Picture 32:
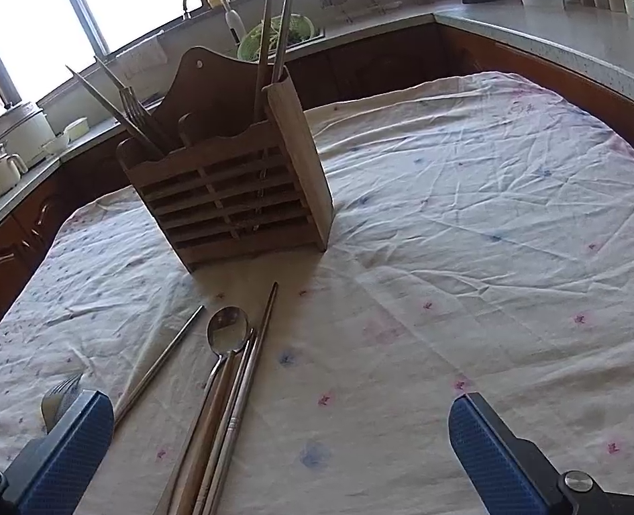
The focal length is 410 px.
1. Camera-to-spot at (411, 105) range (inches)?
20.3
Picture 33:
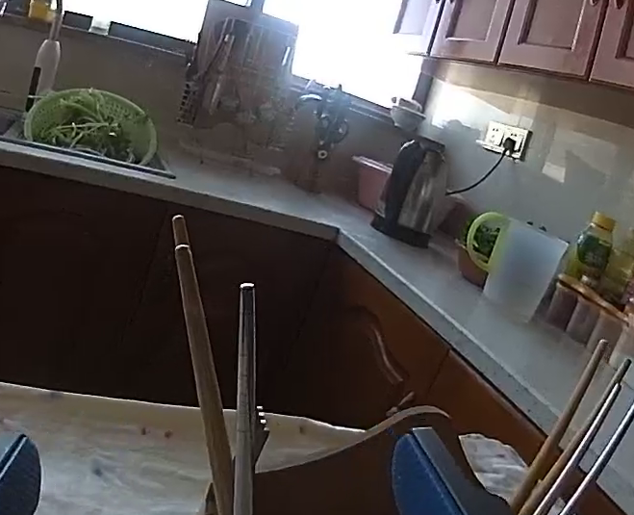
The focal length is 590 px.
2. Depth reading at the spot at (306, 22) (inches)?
70.7
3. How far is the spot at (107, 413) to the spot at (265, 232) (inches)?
31.5
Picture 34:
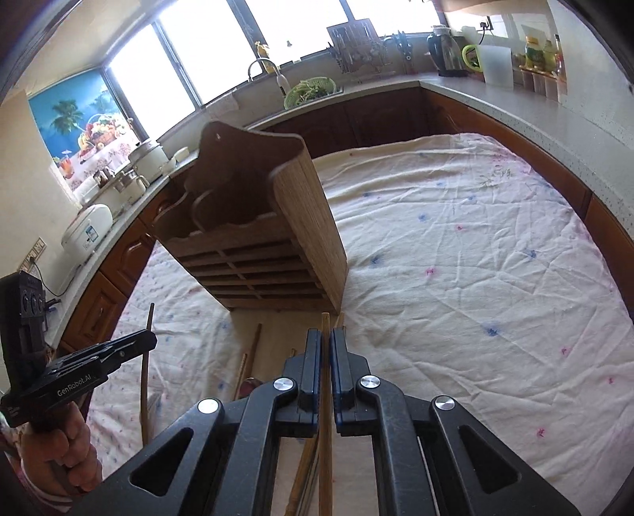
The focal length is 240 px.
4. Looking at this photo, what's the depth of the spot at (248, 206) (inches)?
7.8
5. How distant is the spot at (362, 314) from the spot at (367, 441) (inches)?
4.3
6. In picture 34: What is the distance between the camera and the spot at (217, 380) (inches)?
8.5
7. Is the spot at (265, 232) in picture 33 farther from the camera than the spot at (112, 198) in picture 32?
yes
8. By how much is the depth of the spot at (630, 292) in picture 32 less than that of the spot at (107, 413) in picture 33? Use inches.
7.9
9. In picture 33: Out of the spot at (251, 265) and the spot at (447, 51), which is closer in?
spot at (251, 265)
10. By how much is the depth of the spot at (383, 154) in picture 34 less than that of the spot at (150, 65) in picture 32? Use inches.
49.4
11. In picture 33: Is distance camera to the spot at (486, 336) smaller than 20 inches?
no
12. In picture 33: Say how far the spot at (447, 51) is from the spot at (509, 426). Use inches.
41.7
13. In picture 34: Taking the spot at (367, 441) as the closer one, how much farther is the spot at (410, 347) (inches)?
1.4
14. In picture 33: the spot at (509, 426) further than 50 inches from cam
no
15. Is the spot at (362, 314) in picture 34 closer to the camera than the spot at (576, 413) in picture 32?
no
